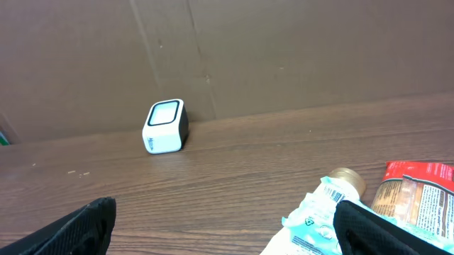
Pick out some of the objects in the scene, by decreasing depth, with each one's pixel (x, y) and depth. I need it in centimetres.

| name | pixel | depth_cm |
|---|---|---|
| white cube device | [165, 129] | 51.3 |
| red snack package | [419, 194] | 25.2 |

